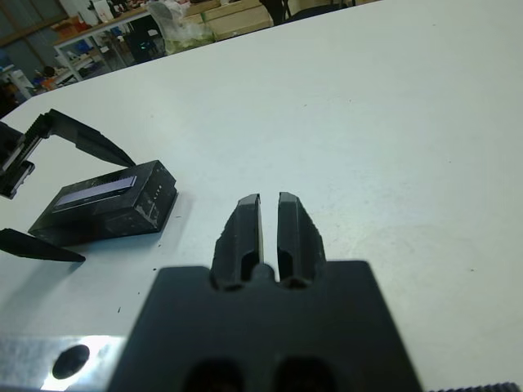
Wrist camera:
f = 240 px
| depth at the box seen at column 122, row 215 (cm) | 18.4 |
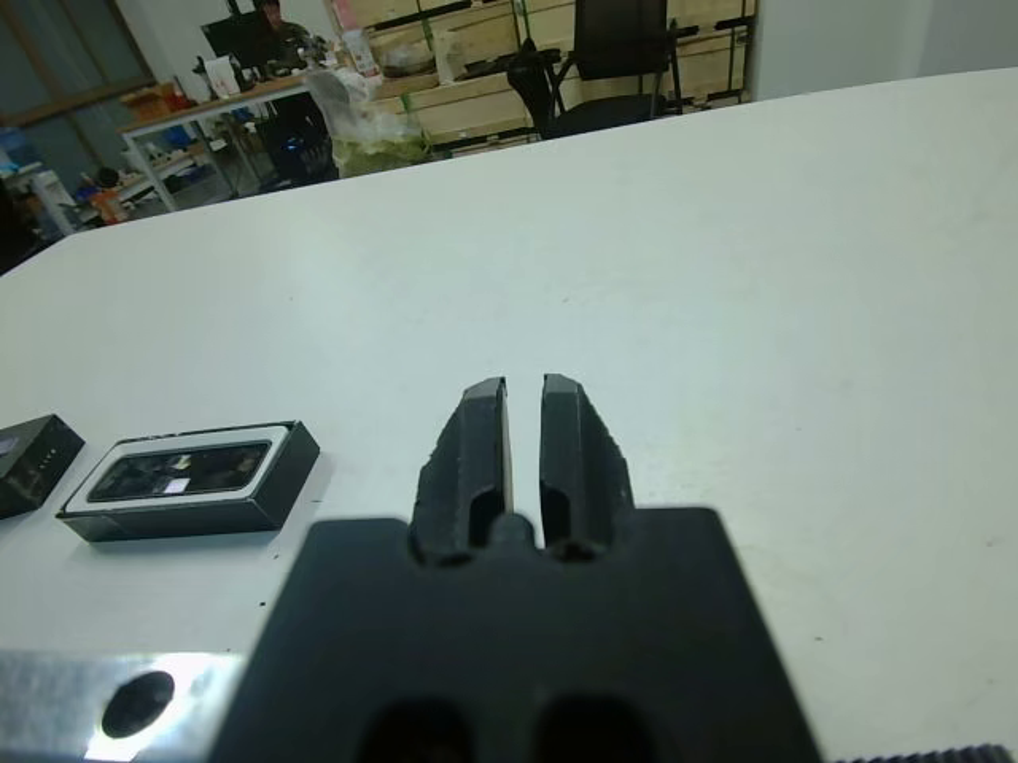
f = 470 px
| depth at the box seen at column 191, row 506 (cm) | 20.1 |
